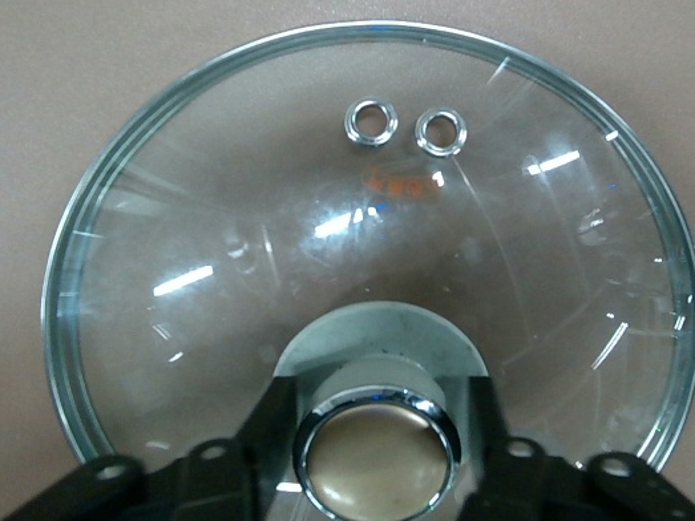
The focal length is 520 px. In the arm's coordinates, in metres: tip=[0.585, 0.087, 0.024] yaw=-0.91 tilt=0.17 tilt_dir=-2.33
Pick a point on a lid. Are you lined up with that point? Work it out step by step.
Lid: pixel (331, 168)
Going straight down, the gripper lands at: (381, 402)
Error right in the image ≈ -0.015 m
Error up in the image ≈ 0.070 m
Image right, in the arm's axes = (cos(yaw), sin(yaw)) = (cos(-0.91), sin(-0.91)) = (0.614, -0.790)
Image up, in the arm's axes = (-sin(yaw), cos(yaw)) = (0.790, 0.614)
Move = error right · image right + error up · image up = -0.015 · (0.614, -0.790) + 0.070 · (0.790, 0.614) = (0.046, 0.055) m
Target = tip + move = (0.585, 0.087) + (0.046, 0.055) = (0.631, 0.142) m
Distance to move = √(0.046² + 0.055²) = 0.072 m
Lined up (within 0.02 m)? 0.072 ≥ 0.02, so no
